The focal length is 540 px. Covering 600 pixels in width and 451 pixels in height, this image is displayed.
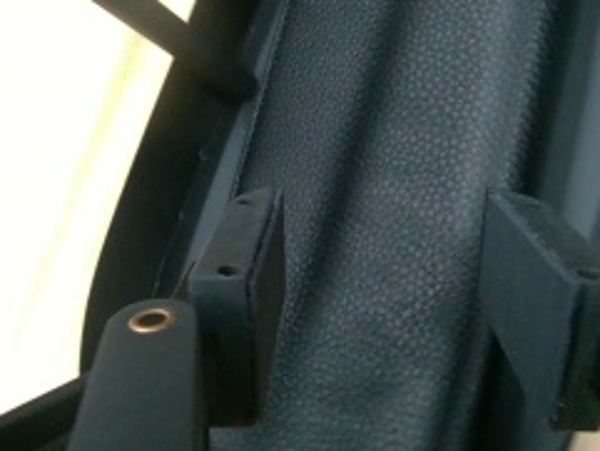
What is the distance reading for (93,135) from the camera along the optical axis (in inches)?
10.40

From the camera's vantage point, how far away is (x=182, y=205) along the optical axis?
0.695 feet

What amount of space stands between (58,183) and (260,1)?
0.437ft

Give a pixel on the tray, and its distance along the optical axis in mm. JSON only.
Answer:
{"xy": [399, 100], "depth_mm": 165}

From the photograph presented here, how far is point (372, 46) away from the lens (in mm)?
175

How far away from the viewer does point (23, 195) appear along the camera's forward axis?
28.1cm

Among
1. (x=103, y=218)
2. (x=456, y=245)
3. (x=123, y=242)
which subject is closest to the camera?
(x=456, y=245)

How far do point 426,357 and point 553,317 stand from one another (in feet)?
0.257

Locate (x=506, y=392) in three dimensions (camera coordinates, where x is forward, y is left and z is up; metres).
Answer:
(0.144, -0.056, -0.045)

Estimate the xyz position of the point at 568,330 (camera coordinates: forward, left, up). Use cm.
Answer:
(7.0, -3.6, -1.4)

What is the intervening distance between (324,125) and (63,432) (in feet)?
0.434

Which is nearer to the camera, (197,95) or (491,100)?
(491,100)

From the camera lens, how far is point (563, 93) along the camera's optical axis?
0.151 m

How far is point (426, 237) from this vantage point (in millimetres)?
154

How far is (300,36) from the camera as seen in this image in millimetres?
198

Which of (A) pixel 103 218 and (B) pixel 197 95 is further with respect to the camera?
(A) pixel 103 218

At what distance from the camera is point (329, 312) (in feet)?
0.543

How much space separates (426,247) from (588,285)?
8.6cm
